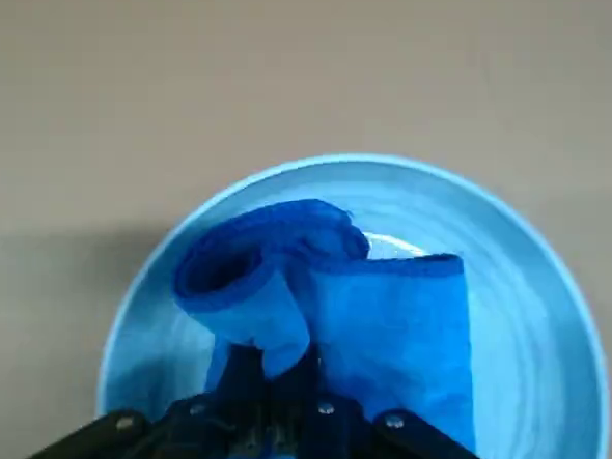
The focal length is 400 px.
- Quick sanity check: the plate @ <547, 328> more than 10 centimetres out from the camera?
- yes
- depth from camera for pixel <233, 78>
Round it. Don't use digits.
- eighteen centimetres
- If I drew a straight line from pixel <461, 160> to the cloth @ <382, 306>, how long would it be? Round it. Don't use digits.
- nine centimetres
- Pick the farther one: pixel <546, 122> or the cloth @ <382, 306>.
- pixel <546, 122>
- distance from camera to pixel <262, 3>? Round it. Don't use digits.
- nineteen centimetres
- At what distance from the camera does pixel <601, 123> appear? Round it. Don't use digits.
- nineteen centimetres
